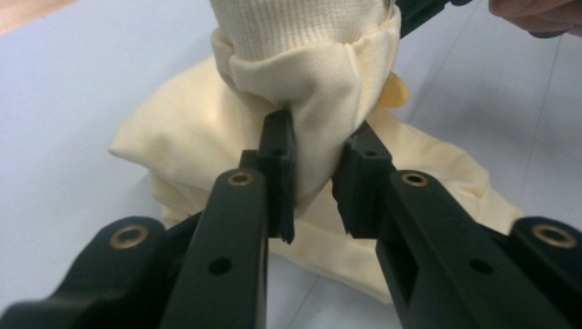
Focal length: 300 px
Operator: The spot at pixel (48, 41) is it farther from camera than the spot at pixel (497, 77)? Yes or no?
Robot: no
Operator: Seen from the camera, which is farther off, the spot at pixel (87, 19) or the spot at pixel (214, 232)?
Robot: I'd go with the spot at pixel (87, 19).
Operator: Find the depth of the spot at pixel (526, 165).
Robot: Estimated at 9.0 inches.
